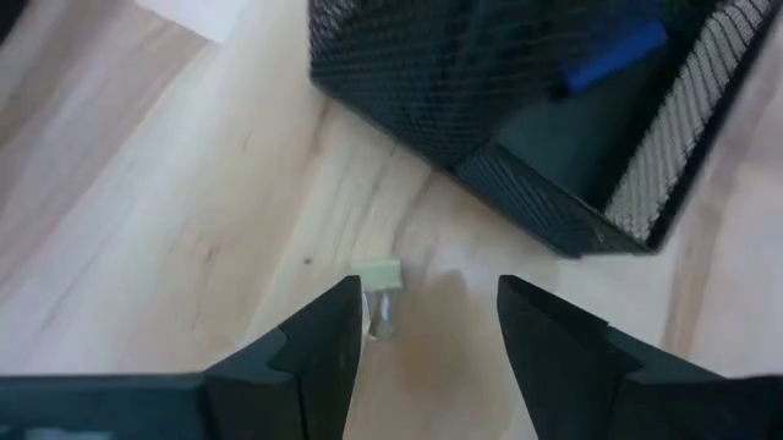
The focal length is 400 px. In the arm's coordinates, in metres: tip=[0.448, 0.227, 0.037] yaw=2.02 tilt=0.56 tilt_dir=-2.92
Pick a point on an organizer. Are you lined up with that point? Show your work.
Organizer: pixel (558, 98)
Where the gripper would land: (419, 294)
Offset right in the picture: about 0.048 m
Offset up in the picture: about 0.066 m
Picture right, in the arm's axes = (cos(yaw), sin(yaw)) = (cos(2.02), sin(2.02)) = (-0.434, 0.901)
Picture up, in the arm's axes = (-sin(yaw), cos(yaw)) = (-0.901, -0.434)
Move = offset right * picture right + offset up * picture up = 0.048 * (-0.434, 0.901) + 0.066 * (-0.901, -0.434) = (-0.080, 0.015) m
New position = tip + move = (0.448, 0.227) + (-0.080, 0.015) = (0.368, 0.242) m
Distance to move = sqrt((-0.080)^2 + 0.015^2) = 0.081 m
Lined up (within 0.02 m)? 0.081 >= 0.02, so no
